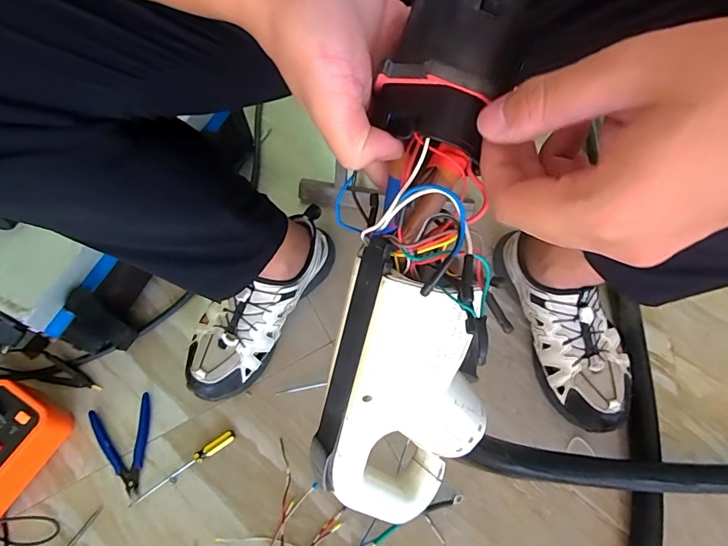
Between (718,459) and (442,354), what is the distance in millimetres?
538

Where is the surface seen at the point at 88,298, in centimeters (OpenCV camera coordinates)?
(-33.1, 3.0, 52.9)

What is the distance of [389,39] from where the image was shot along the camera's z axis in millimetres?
250

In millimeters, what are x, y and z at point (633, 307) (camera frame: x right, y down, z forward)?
(358, 46, 619)

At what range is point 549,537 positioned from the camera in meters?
0.529

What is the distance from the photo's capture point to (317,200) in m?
0.711

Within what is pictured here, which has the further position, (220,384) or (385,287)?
(220,384)

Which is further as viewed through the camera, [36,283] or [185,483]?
[185,483]

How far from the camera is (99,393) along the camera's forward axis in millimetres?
604

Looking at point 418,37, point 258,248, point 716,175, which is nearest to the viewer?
point 716,175

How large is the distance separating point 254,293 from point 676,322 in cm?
58.3

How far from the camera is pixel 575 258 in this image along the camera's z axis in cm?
49.0

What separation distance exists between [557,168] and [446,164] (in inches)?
2.11

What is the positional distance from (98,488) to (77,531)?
5.0 centimetres

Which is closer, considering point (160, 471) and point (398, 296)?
point (398, 296)

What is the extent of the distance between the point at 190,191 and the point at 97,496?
0.437m

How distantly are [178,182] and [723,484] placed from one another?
2.154 ft

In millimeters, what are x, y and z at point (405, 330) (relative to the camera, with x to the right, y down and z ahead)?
(21, 31, 242)

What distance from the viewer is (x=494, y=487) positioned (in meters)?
0.556

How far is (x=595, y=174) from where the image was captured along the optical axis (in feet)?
0.534

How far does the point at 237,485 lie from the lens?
1.838ft

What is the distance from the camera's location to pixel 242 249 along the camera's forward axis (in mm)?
461

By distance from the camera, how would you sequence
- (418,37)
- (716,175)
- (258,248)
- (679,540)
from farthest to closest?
(679,540) > (258,248) > (418,37) > (716,175)
